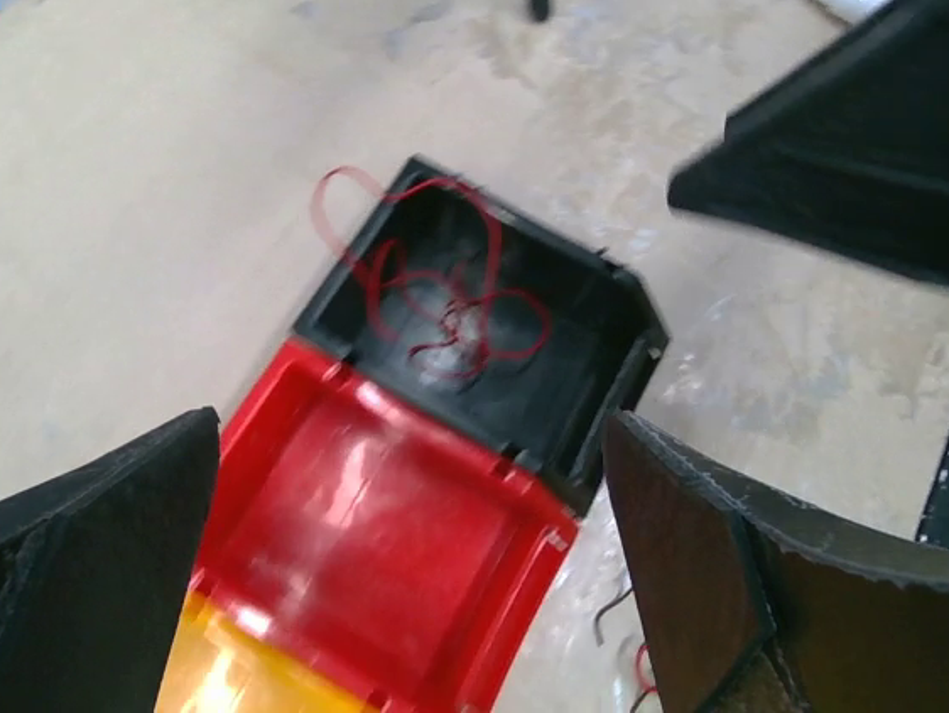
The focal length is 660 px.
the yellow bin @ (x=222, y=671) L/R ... left
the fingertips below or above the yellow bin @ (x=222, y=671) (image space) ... above
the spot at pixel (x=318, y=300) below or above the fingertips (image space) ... above
